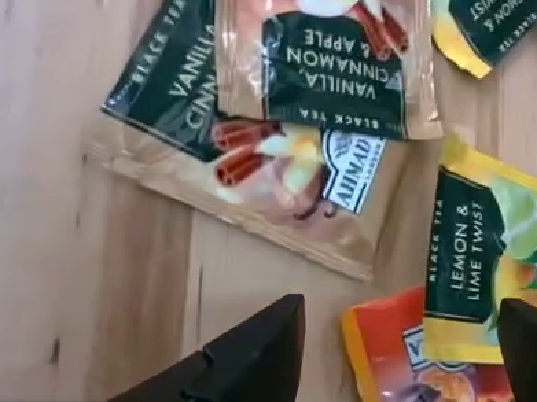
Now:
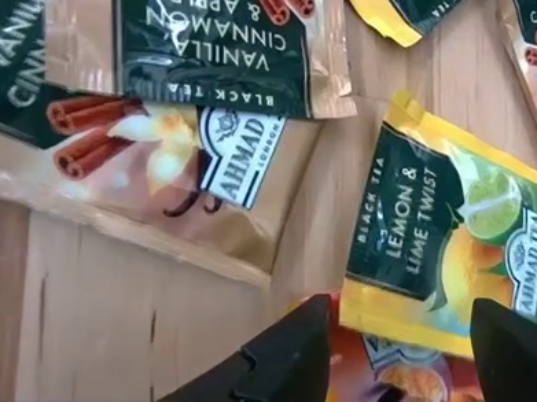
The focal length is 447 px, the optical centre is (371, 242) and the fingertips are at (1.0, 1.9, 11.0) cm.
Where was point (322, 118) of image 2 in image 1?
[414, 139]
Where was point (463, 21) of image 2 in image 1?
[523, 52]
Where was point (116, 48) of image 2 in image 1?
[264, 82]
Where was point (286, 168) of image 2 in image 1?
[386, 180]
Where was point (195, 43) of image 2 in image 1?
[322, 76]
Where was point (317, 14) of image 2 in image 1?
[411, 51]
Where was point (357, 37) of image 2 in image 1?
[439, 69]
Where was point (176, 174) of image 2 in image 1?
[304, 185]
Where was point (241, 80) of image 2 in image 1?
[354, 107]
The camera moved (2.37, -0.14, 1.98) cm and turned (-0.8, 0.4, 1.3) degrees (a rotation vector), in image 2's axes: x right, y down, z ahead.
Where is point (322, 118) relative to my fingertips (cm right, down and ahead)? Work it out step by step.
Match in image 1: (414, 139)
Lens distortion: small
With the camera's turn undone = (414, 139) rotated by (0.8, -0.4, -1.3) degrees = (409, 132)
Parallax in x = 409 - 322 = 87 px
Pixels from centre = 409 - 371 = 38 px
Depth = (focal length · move right - pixels from centre · move ahead) / parallax = (447 · 2.37 - 38 · 1.98) / 87 = (1059.39 - 75.24) / 87 = 984.15 / 87 = 11.3 cm
Right of the camera = (x - centre x) · depth / focal length = (322 - 371) · 11.3 / 447 = -1.2 cm
Down from the camera = (y - centre y) · depth / focal length = (118 - 242) · 11.3 / 447 = -3.1 cm
Offset = (right, down, depth) - fingertips = (-1.2, -3.1, 11.3) - (1.0, 1.9, 11.0) = (-2.2, -5.0, 0.3) cm
Between the fingers? no
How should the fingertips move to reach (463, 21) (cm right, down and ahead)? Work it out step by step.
Match in image 1: (523, 52)
Lens distortion: small
With the camera's turn undone = (523, 52) rotated by (0.8, -0.4, -1.3) degrees = (516, 42)
Parallax in x = 516 - 463 = 53 px
Pixels from centre = 516 - 371 = 145 px
Depth = (focal length · move right - pixels from centre · move ahead) / parallax = (447 · 2.37 - 145 · 1.98) / 53 = (1059.39 - 287.1) / 53 = 772.29 / 53 = 14.6 cm
Right of the camera = (x - centre x) · depth / focal length = (463 - 371) · 14.6 / 447 = 3.0 cm
Down from the camera = (y - centre y) · depth / focal length = (21 - 242) · 14.6 / 447 = -7.2 cm
Offset = (right, down, depth) - fingertips = (3.0, -7.2, 14.6) - (1.0, 1.9, 11.0) = (2.0, -9.1, 3.6) cm
Between the fingers? no
